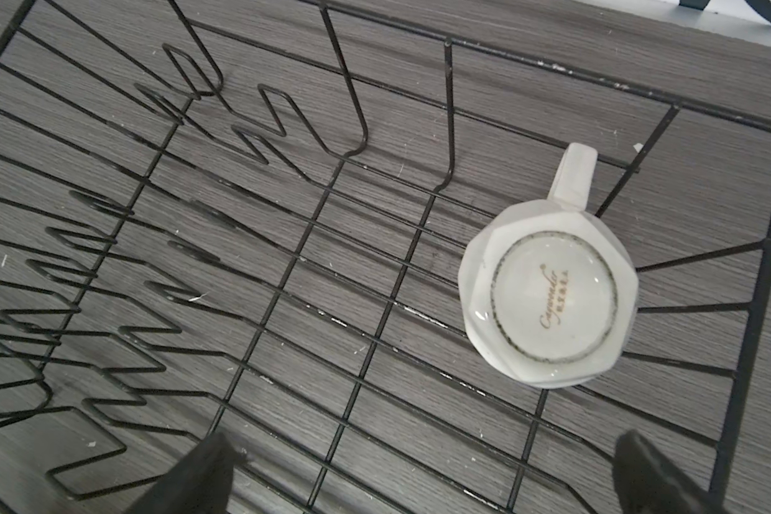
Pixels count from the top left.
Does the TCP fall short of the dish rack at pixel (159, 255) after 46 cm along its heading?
No.
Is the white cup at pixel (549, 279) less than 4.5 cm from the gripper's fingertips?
No.
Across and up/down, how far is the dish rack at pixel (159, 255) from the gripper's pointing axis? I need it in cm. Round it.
21 cm left / 9 cm down.
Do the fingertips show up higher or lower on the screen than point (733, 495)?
Higher.
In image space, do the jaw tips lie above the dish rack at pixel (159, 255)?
No.
